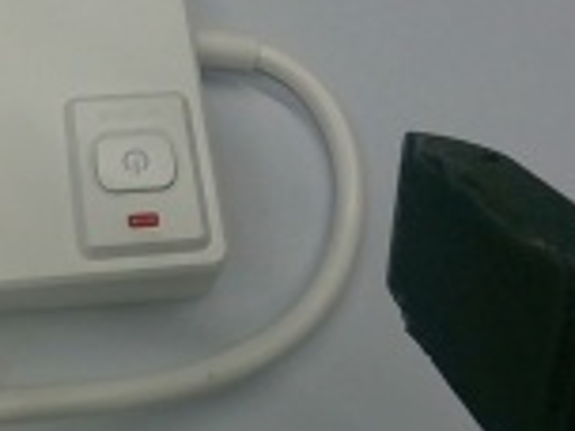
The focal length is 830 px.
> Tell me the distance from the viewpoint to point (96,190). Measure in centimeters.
17.9 centimeters
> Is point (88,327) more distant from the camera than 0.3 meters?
nope
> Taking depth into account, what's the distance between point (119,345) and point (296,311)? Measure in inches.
1.7 inches
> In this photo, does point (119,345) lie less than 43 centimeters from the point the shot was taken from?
yep
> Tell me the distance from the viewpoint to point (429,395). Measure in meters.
0.212 meters
